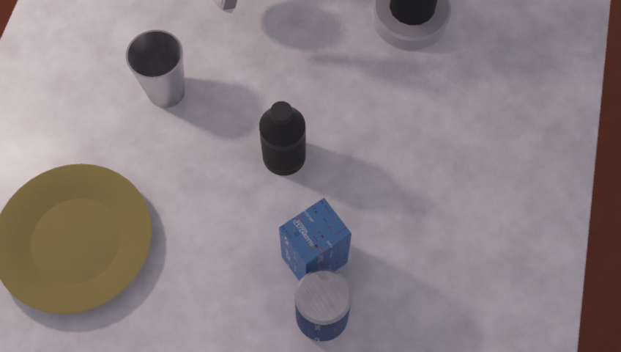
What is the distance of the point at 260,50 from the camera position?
1.31 metres

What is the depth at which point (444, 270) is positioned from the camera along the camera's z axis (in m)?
1.17

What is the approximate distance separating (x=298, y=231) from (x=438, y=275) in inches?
9.42

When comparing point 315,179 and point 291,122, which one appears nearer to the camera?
point 291,122

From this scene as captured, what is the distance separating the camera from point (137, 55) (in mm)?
1213

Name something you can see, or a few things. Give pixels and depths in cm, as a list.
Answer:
- bottle [283, 138]: 112.5 cm
- box [315, 240]: 104.8 cm

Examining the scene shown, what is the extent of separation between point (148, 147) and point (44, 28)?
0.29 meters

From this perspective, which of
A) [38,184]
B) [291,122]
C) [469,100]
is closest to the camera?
[291,122]

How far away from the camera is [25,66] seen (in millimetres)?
1301

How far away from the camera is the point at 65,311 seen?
111.7 cm

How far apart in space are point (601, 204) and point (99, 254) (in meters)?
1.20

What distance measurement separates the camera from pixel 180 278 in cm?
116.1

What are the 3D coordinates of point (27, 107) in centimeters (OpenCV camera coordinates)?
(-44.6, -10.8, 127.1)

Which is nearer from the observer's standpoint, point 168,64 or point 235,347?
point 235,347

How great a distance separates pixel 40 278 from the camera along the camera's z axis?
115.3 centimetres

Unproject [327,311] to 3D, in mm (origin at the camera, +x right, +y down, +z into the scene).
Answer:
(22, 173, 1030)

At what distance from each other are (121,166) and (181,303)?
0.24 metres

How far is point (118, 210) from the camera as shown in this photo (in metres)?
1.19
